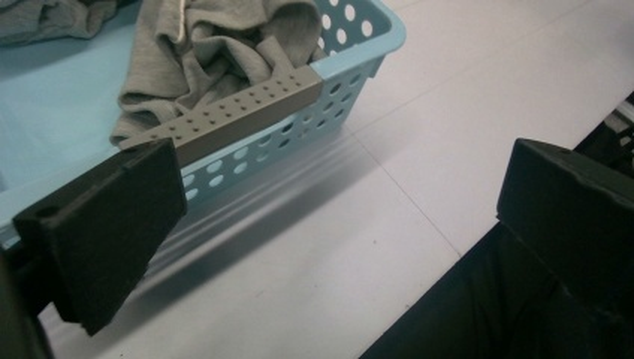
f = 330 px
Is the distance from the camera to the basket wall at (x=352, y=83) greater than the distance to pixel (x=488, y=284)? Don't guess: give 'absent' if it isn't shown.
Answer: Nope
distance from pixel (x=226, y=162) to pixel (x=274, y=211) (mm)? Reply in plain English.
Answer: Roughly 45 mm.
